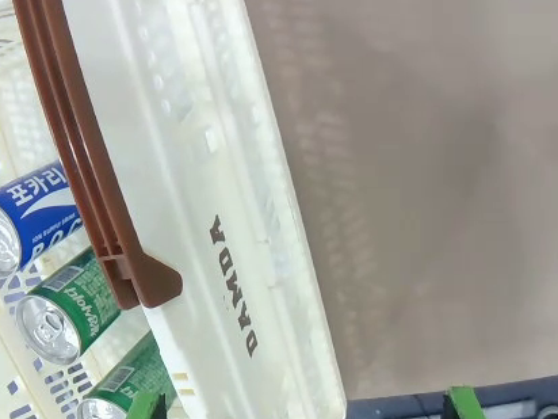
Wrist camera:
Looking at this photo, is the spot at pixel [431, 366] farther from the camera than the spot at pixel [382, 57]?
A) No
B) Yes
B

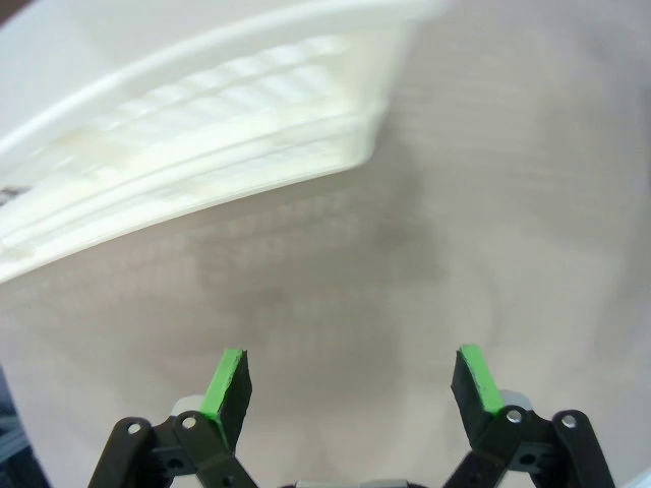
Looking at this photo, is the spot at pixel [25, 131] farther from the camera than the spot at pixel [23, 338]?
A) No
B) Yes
A

